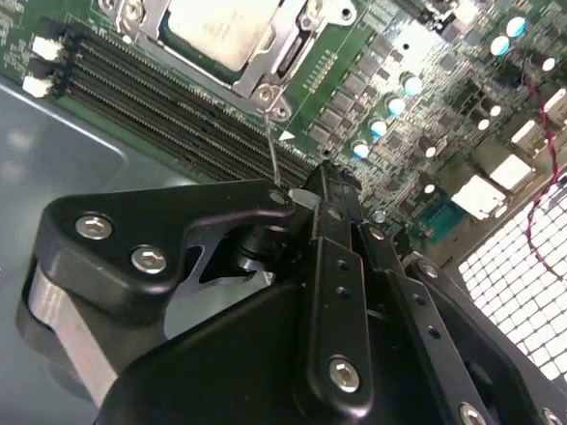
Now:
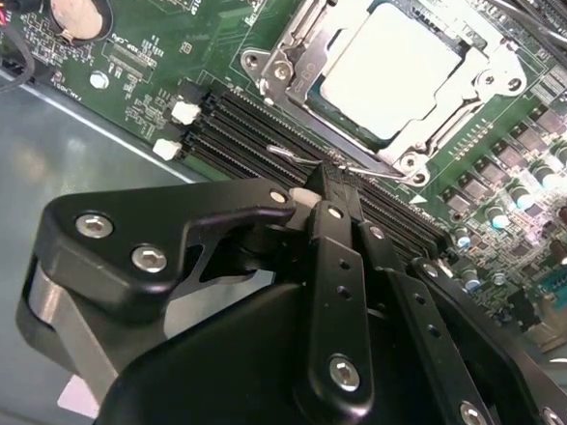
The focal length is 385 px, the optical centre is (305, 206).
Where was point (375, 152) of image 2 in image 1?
[231, 85]
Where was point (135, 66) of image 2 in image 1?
[5, 11]
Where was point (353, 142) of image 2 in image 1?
[212, 78]
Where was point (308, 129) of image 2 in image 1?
[172, 69]
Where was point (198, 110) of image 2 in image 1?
[59, 47]
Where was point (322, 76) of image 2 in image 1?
[168, 11]
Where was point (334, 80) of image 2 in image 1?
[178, 13]
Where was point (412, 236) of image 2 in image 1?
[289, 174]
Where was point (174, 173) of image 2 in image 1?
[54, 116]
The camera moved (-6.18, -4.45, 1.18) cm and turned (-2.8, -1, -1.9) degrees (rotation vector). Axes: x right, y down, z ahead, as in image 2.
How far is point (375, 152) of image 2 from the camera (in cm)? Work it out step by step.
Same point in image 1: (231, 85)
Lens distortion: small
Corrected for the turn = (231, 85) rotated by (2.8, 1, 1.9) degrees = (241, 62)
Disparity in x = 241 - 375 = -134 px
Pixels from centre = 241 - 305 = -64 px
Depth = (focal length * move right - pixels from centre * move ahead) / disparity = (385 * (-6.18) - (-64) * 1.18) / (-134) = (-2379.3 - (-75.52)) / (-134) = -2303.78 / (-134) = 17.2 cm
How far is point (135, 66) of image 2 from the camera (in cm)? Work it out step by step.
Same point in image 1: (5, 11)
Lens distortion: small
Corrected for the turn = (5, 11) rotated by (2.8, 1, 1.9) degrees = (15, -20)
Disparity in x = 15 - 135 = -120 px
Pixels from centre = 15 - 305 = -290 px
Depth = (focal length * move right - pixels from centre * move ahead) / disparity = (385 * (-6.18) - (-290) * 1.18) / (-120) = (-2379.3 - (-342.2)) / (-120) = -2037.1 / (-120) = 17.0 cm
